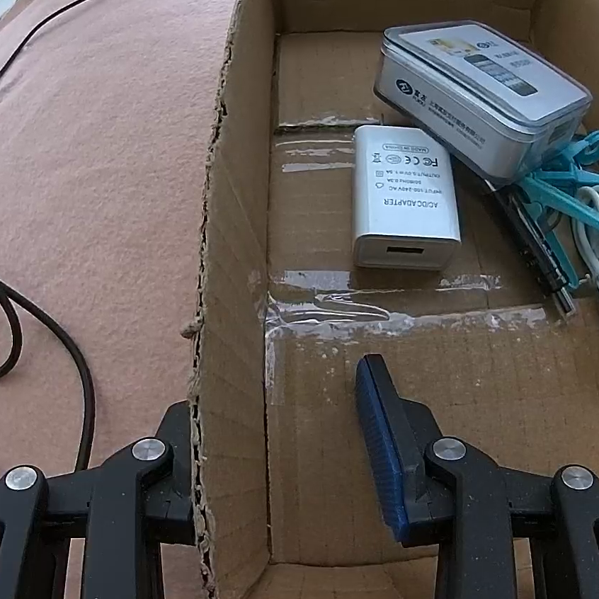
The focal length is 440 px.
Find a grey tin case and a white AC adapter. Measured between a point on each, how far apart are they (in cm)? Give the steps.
Grey tin case: at (480, 93), depth ≈ 13.2 cm
White AC adapter: at (403, 200), depth ≈ 13.6 cm
Difference in the image plane ≈ 4.6 cm
Depth difference = 13.6 − 13.2 = 0.4 cm
Total distance = √(difference in the image plane² + depth difference²) = √(4.6² + 0.4²) = 4.6 cm
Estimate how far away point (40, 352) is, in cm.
14.4
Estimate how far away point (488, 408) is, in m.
0.12
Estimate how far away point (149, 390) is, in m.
0.14
